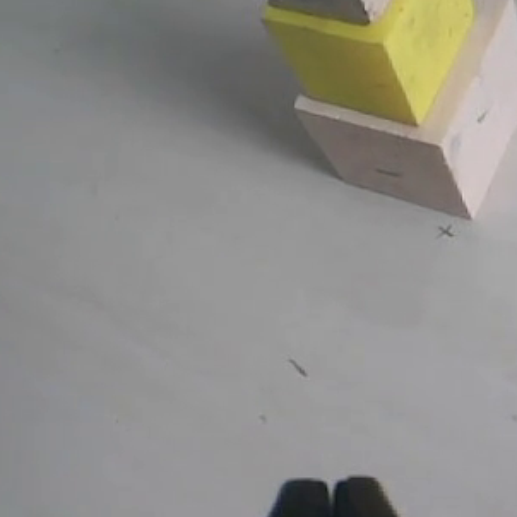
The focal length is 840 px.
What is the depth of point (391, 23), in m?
0.325
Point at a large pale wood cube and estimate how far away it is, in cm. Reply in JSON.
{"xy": [439, 165], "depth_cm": 39.3}
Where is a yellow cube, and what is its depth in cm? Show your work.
Location: (386, 67)
Edges: (304, 83), (473, 1)
Size in pixels = sqrt((473 - 304)^2 + (83 - 1)^2) = 188 px
Actual size ≈ 8.2 cm
Distance = focal length * actual size / size in pixels = 840 * 8.2 / 188 = 36.6 cm
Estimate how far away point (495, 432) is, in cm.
40.2
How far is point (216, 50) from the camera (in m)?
0.547
